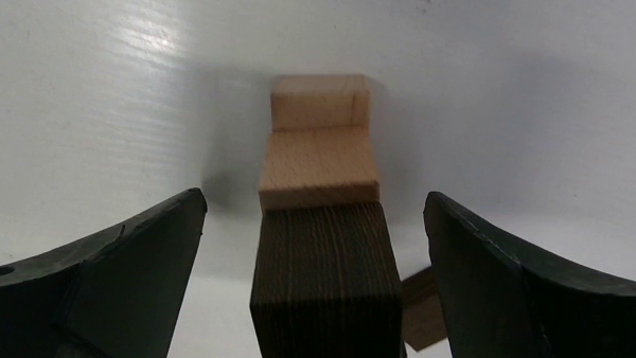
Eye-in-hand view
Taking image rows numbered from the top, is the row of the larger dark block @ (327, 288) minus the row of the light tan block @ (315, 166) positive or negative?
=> positive
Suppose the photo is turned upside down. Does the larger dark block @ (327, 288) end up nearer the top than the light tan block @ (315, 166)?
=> yes
